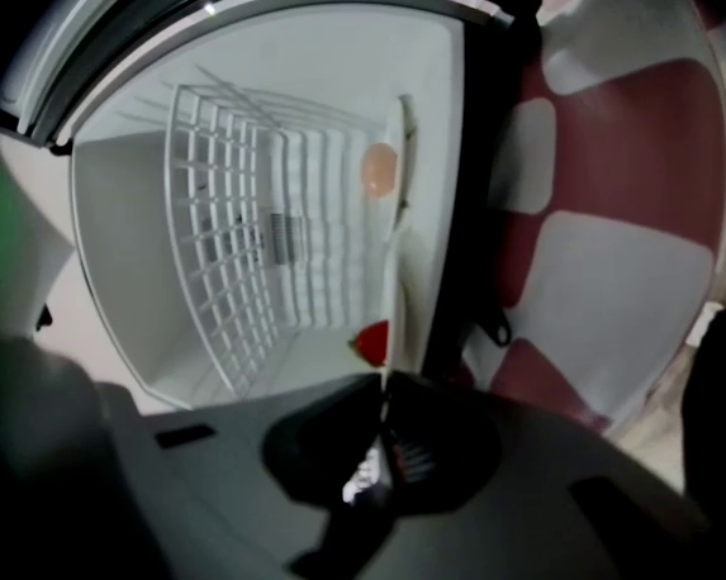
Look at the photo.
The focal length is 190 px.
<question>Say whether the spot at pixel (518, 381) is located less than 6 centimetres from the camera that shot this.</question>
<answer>no</answer>
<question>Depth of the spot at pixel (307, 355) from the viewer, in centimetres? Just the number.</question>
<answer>31.0</answer>
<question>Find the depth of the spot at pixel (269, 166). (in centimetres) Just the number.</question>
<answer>25.2</answer>
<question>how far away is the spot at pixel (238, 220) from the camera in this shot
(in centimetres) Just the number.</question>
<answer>29.0</answer>
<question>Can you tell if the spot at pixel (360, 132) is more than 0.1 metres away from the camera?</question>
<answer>yes</answer>
